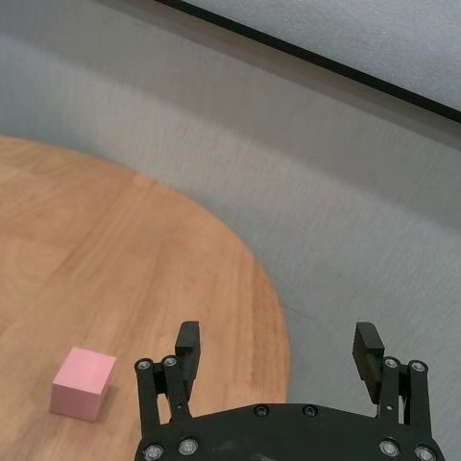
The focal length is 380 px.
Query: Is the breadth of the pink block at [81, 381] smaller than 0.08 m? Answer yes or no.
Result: Yes
